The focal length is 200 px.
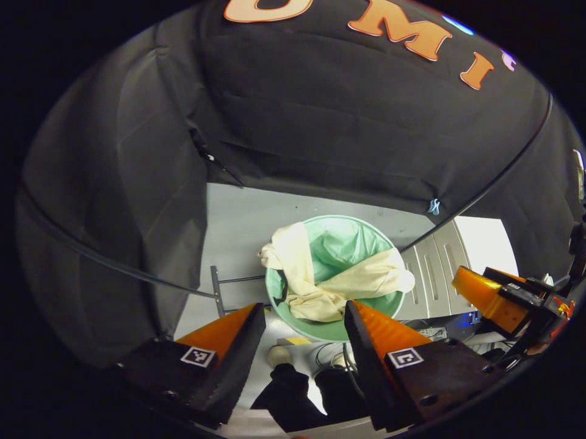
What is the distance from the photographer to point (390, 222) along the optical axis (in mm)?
1079

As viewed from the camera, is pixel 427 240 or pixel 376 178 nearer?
pixel 427 240

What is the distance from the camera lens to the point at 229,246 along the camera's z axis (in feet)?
2.96

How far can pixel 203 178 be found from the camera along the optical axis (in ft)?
3.03

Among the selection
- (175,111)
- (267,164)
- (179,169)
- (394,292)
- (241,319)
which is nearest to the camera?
(241,319)

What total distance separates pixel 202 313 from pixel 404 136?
1.23 m

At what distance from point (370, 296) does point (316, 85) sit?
0.81 m

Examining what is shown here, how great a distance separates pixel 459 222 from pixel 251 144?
0.89 metres

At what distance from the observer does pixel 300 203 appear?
1.07m

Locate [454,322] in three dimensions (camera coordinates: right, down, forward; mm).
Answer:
(555, 415, 407)

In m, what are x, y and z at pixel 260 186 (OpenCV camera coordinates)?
(-0.179, -0.209, 1.061)

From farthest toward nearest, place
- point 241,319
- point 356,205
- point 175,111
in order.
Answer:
point 356,205
point 175,111
point 241,319

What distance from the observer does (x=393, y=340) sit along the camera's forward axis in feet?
0.25

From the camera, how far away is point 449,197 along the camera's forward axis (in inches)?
33.53

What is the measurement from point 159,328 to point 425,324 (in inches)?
42.77

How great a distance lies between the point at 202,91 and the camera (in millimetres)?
541

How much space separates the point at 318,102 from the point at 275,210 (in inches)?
25.26

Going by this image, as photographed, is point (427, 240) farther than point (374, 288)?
Yes

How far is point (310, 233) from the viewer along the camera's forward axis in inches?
23.36

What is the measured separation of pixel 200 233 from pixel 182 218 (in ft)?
0.58

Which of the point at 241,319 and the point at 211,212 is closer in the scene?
the point at 241,319

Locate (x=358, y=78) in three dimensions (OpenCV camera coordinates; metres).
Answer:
(0.216, -0.560, 0.478)

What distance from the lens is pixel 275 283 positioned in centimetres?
46.4
